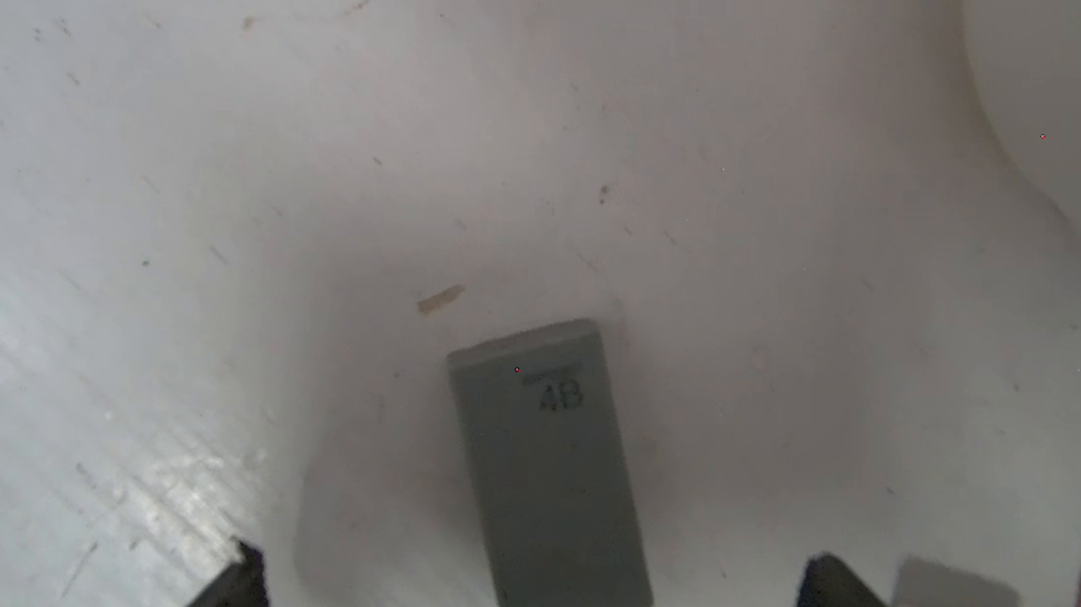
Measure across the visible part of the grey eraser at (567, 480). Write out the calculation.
Physical size ~ 2.4 cm
Edges: (477, 499), (626, 468)
Size in pixels = sqrt((626 - 477)**2 + (499 - 468)**2) = 152 px
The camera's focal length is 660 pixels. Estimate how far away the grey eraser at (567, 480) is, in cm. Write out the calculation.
Depth = focal length * physical size / size in pixels = 660 * 2.4 / 152 = 10.4 cm
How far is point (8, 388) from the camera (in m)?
0.101
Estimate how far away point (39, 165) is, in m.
0.100
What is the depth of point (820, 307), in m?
0.116
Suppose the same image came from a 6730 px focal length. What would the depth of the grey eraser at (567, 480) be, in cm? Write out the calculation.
Depth = focal length * physical size / size in pixels = 6730 * 2.4 / 152 = 106.3 cm
